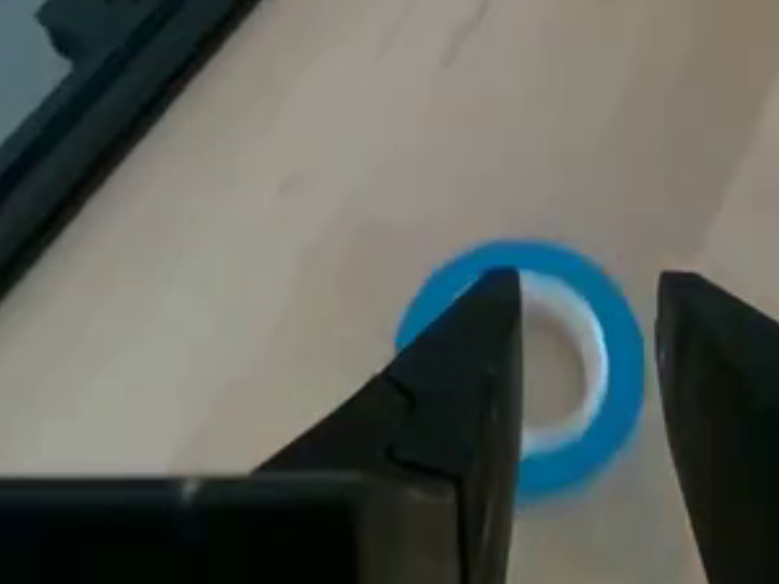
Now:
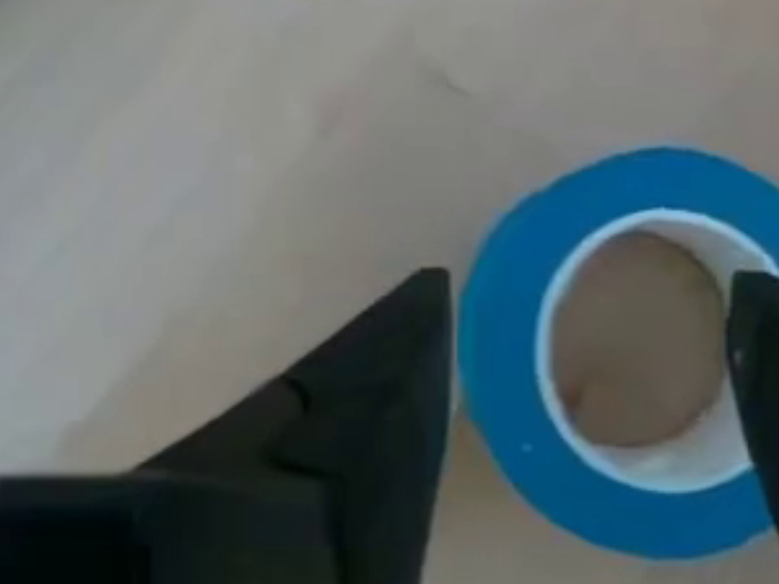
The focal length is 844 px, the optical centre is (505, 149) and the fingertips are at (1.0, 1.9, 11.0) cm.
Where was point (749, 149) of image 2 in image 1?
[577, 237]
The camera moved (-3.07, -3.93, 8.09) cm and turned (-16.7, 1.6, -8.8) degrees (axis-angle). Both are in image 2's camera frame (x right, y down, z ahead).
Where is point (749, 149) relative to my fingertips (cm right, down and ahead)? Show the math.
Match in image 1: (577, 237)
Lens distortion: small
Corrected for the turn = (577, 237) rotated by (16.7, -1.6, 8.8) degrees = (559, -2)
Parallax in x = 559 - 749 = -190 px
Pixels from centre = 559 - 505 = 54 px
Depth = (focal length * move right - pixels from centre * move ahead) / parallax = (844 * (-3.07) - 54 * 8.09) / (-190) = (-2591.08 - 436.86) / (-190) = -3027.94 / (-190) = 15.9 cm
Right of the camera = (x - centre x) * depth / focal length = (749 - 505) * 15.9 / 844 = 4.6 cm
Down from the camera = (y - centre y) * depth / focal length = (149 - 149) * 15.9 / 844 = 0.0 cm
From the fingertips = (right, down, depth) - fingertips = (4.6, 0.0, 15.9) - (1.0, 1.9, 11.0) = (3.6, -1.9, 4.9) cm
Between the fingers? no
